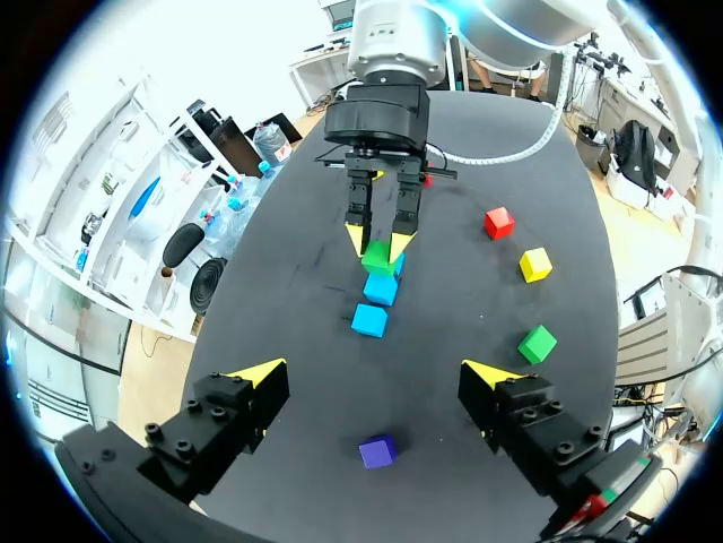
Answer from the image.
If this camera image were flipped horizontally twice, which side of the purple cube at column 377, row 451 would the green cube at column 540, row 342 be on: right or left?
right
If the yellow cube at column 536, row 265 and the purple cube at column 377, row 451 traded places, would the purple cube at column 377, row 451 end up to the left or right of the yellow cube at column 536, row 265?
right
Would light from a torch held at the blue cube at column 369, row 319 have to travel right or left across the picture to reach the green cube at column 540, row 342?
right
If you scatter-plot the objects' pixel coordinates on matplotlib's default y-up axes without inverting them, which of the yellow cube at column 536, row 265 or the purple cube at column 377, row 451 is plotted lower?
the yellow cube
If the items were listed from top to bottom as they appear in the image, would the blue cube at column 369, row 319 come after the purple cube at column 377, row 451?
no
